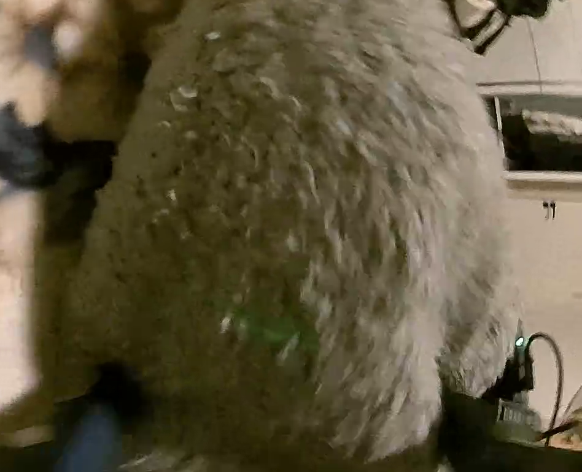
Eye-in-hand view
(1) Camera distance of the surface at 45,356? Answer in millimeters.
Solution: Maybe 95 mm.
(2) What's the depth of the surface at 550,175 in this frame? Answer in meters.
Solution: It's roughly 1.883 m from the lens.
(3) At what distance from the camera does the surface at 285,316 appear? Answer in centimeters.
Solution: That's 6.8 cm.
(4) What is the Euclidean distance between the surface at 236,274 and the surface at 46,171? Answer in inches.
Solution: 2.9 in
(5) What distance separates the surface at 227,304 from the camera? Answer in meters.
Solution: The depth is 0.070 m.
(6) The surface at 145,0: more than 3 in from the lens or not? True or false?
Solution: true
